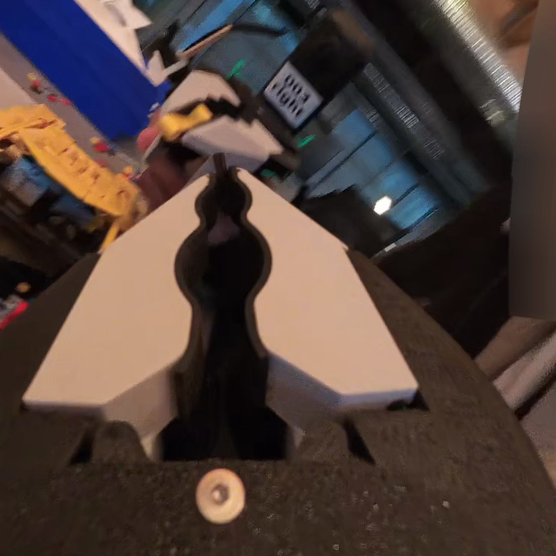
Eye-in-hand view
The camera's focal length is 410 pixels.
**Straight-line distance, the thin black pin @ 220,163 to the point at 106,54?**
Approx. 0.460 m

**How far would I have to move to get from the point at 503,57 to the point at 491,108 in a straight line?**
Approx. 0.526 m

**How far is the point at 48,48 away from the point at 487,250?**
Approx. 0.552 m

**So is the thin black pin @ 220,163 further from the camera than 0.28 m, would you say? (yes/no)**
No

